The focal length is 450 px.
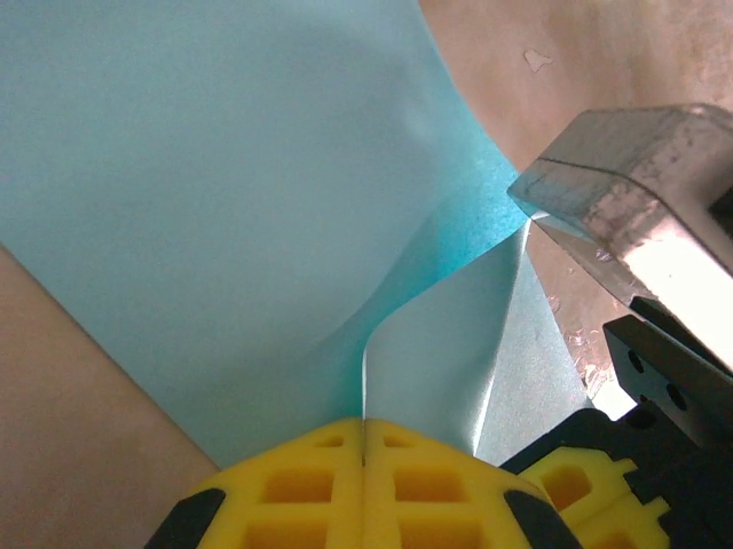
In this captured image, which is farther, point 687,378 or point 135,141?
point 687,378

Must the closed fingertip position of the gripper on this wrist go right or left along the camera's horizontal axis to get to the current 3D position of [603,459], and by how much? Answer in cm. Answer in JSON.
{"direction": "right", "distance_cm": 5.3}

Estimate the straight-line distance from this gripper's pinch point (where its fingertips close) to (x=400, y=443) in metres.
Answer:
0.01

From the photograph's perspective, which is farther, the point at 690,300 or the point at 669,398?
the point at 669,398

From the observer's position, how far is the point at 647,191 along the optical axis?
57 millimetres

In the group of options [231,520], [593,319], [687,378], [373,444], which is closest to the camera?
[231,520]

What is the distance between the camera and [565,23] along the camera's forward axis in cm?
15.2

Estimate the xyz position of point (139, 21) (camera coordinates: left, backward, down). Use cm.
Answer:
(3.4, -7.0, -4.0)

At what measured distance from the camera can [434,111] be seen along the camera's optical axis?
11.2 centimetres

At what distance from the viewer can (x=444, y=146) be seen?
4.50 inches

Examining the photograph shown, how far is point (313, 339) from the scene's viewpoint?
0.09 m

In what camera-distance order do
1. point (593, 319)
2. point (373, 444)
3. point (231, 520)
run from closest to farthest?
1. point (231, 520)
2. point (373, 444)
3. point (593, 319)

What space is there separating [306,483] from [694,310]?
0.06 m

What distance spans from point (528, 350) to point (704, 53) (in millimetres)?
231

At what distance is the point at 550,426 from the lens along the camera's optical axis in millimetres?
149

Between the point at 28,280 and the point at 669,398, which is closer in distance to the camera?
the point at 28,280

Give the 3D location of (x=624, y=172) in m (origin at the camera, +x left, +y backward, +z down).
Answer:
(-0.036, -0.061, -0.014)

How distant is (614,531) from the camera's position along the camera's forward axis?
0.282 ft

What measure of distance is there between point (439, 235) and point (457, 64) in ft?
0.15

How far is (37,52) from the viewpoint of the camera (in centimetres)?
6.2

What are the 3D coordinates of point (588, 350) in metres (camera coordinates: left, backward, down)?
(-0.085, -0.165, 0.027)

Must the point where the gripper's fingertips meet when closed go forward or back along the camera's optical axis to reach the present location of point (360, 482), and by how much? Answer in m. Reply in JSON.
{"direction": "back", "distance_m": 0.027}

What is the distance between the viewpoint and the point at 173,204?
73 millimetres

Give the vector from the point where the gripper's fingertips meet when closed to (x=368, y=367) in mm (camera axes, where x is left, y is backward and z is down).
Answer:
(-1, -6, -15)

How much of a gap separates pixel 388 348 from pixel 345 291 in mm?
18

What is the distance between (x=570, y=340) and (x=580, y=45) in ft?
0.34

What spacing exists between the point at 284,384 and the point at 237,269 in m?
0.02
